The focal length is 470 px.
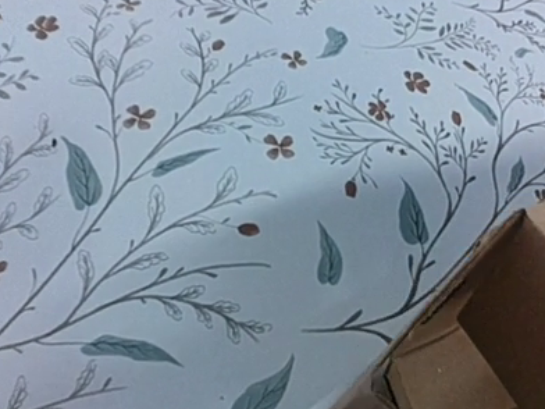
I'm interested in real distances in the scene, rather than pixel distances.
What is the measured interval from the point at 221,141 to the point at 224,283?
62mm

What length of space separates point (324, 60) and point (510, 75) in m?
0.130

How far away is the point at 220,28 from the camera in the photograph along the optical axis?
0.761 ft

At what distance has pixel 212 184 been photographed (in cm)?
19.1

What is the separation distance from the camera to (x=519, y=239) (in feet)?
0.318

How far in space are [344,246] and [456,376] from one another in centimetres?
7.1

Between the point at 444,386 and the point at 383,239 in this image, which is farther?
the point at 383,239

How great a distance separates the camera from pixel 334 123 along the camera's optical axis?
0.716 ft

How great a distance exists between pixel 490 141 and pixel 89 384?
8.83 inches

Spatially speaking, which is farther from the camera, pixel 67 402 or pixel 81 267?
pixel 81 267

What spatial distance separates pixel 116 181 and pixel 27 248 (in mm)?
44

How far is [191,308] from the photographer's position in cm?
16.7

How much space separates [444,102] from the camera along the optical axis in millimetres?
241

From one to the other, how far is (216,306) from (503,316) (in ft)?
0.333

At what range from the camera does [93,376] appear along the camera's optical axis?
14.9 centimetres

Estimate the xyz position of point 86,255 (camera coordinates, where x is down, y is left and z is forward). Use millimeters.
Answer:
(18, 70, 168)

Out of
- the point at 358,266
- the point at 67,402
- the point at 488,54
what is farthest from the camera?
the point at 488,54

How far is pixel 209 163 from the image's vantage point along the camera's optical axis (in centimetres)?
19.5

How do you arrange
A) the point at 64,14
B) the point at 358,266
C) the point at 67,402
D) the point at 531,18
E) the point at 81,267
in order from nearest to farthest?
the point at 67,402 < the point at 81,267 < the point at 358,266 < the point at 64,14 < the point at 531,18

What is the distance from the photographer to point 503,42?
0.936 ft

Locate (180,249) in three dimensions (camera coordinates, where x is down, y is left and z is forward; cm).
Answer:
(1.7, 3.5, 17.6)

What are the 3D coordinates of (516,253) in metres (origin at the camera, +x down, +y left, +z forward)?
(0.011, -0.055, 0.098)

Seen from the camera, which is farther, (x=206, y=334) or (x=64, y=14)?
(x=64, y=14)
